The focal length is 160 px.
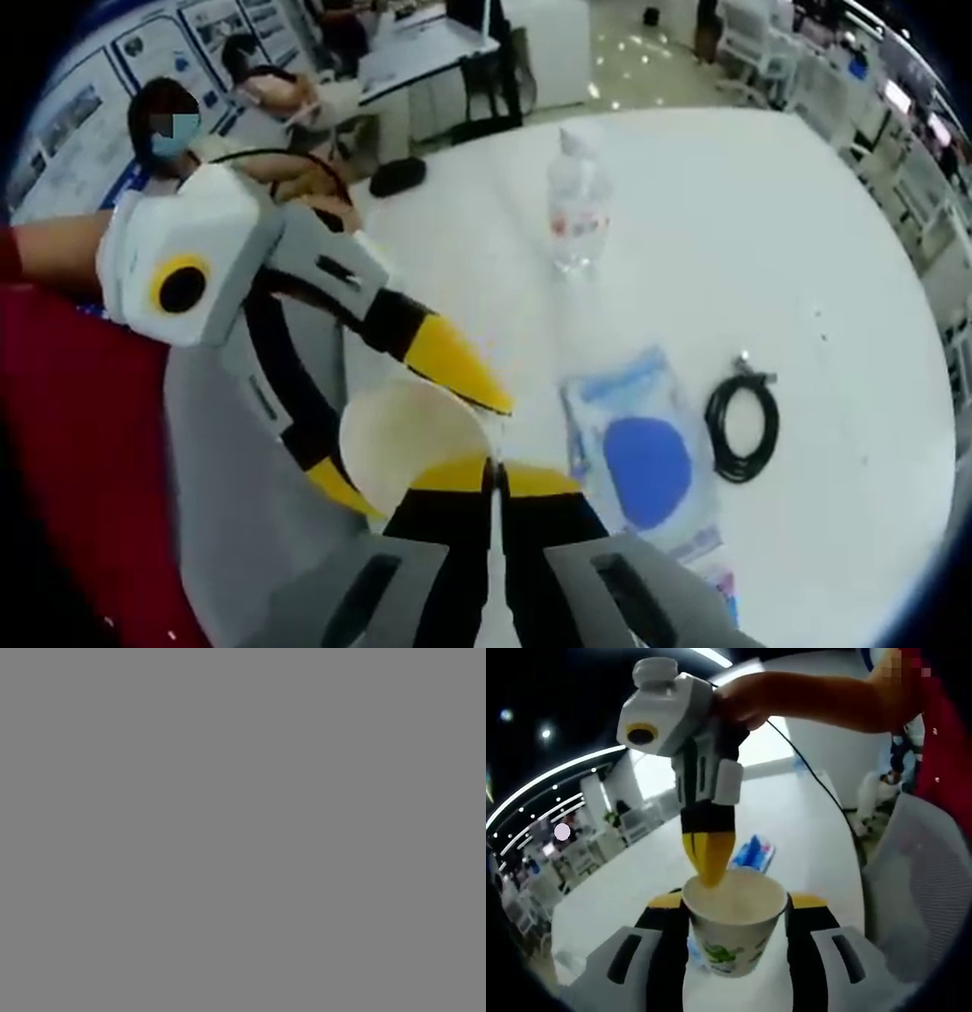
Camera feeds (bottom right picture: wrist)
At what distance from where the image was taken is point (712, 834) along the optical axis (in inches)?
4.68

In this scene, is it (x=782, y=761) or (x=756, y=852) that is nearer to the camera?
(x=756, y=852)

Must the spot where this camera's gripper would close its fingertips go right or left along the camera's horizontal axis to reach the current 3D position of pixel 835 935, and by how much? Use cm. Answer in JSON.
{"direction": "right", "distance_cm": 4.7}

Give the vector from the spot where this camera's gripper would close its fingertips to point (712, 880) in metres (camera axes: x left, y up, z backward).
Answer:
(0.016, 0.006, 0.000)

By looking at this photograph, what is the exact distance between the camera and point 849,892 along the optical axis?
23.6cm

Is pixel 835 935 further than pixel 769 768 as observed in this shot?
No

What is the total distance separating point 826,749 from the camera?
176.6cm

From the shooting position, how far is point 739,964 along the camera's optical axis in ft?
0.297

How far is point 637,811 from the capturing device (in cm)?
241.6

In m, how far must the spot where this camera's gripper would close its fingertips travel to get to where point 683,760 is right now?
0.125

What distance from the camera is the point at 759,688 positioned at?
0.388ft

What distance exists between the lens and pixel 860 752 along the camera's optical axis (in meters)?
1.515

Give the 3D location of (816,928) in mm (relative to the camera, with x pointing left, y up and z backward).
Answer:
(-41, -52, -62)

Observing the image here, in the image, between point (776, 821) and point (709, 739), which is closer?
point (709, 739)

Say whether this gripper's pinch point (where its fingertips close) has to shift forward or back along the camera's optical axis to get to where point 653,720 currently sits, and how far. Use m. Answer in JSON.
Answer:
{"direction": "back", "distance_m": 0.040}

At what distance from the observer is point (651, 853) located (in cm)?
71.1

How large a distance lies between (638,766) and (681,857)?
429.9cm

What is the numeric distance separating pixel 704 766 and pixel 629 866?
74.5 centimetres

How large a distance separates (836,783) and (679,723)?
2391mm

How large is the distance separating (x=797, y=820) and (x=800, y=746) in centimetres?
184.0

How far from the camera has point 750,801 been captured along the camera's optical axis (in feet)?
3.440

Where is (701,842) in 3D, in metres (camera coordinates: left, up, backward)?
(0.026, -0.013, -0.122)

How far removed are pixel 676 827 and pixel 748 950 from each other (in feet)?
3.189

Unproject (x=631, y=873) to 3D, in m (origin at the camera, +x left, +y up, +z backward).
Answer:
(0.442, -0.203, -0.559)

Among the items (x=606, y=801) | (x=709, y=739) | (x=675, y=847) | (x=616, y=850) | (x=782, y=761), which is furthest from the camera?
(x=606, y=801)

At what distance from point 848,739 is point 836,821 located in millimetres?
1909

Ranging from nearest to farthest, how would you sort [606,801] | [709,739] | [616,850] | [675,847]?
[709,739] < [675,847] < [616,850] < [606,801]
